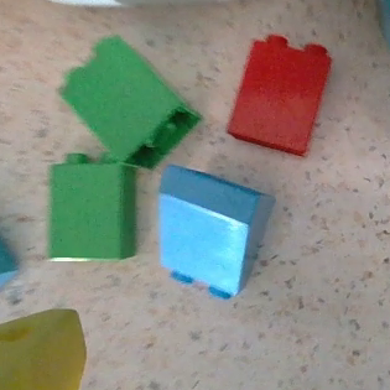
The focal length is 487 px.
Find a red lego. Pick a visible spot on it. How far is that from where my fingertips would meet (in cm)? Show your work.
Where the fingertips would meet: at (259, 333), depth ≈ 9.3 cm
Red lego: at (281, 97), depth ≈ 18.4 cm
Forward = object depth - fingertip depth = 18.4 - 9.3 = 9.1 cm
Right of the fingertips ≈ 1.0 cm
Down from the fingertips ≈ -5.6 cm
Distance = sqrt(forward^2 + right^2 + down^2) = sqrt(9.1^2 + 1.0^2 + (-5.6)^2) = 10.7 cm
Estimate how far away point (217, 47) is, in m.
0.206
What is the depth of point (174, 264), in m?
0.179
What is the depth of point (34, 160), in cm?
21.4
